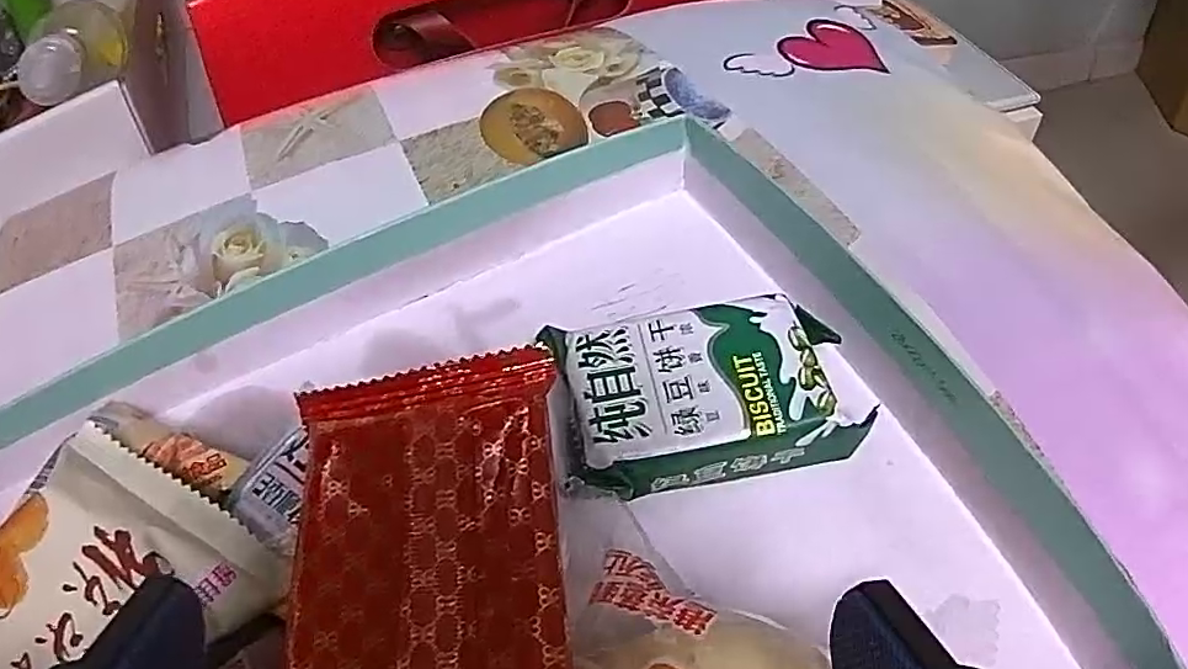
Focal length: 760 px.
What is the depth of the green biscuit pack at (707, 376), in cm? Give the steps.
Physical size ≈ 4.4 cm
Endpoints: (696, 309), (726, 481)
Apparent size = √((726 - 696)² + (481 - 309)²) = 175 px
Depth = focal length · physical size / apparent size = 760 · 4.4 / 175 = 19.1 cm
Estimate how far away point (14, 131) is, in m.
0.292
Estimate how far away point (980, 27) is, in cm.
90.9
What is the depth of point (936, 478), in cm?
18.0
